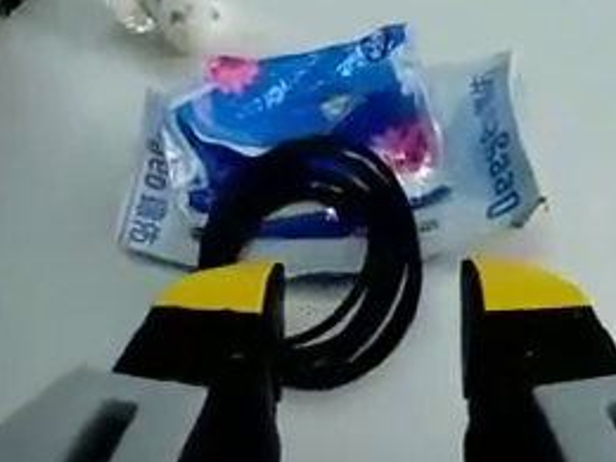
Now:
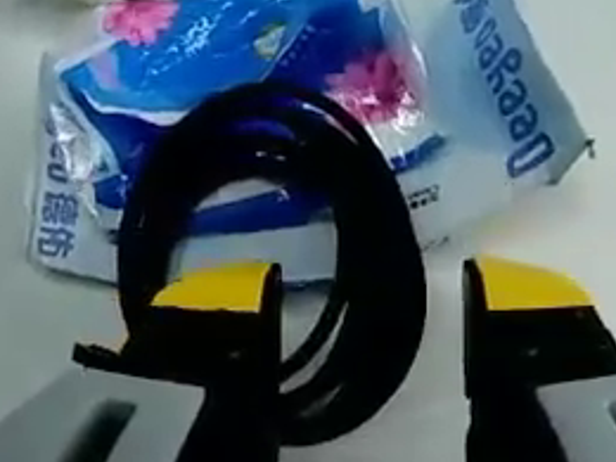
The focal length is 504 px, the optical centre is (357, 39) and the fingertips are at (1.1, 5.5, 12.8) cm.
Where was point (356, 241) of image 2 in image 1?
[379, 251]
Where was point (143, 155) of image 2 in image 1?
[228, 176]
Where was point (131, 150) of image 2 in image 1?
[219, 171]
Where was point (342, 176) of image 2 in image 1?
[375, 205]
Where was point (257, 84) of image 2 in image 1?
[322, 136]
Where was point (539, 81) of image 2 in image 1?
[517, 156]
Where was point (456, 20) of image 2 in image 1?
[470, 105]
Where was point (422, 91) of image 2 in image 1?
[438, 154]
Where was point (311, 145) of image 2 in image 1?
[355, 182]
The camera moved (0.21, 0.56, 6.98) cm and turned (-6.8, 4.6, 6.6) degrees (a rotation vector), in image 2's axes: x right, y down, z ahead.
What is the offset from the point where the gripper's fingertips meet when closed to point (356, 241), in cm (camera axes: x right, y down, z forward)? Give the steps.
In image 1: (379, 251)
Lens distortion: too large to triangulate
Depth ~ 12.4 cm
Right of the camera ~ 0.0 cm
Down from the camera ~ 5.3 cm
Offset = (right, down, depth) - fingertips = (0.0, 5.3, 12.4) - (1.1, 5.5, 12.8) = (-1.1, -0.2, -0.4) cm
Between the fingers? yes
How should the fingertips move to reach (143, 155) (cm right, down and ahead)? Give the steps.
In image 1: (228, 176)
Lens distortion: too large to triangulate
Depth ~ 16.1 cm
Right of the camera ~ -7.5 cm
Down from the camera ~ 4.0 cm
Offset = (right, down, depth) - fingertips = (-7.5, 4.0, 16.1) - (1.1, 5.5, 12.8) = (-8.6, -1.5, 3.3) cm
Between the fingers? no
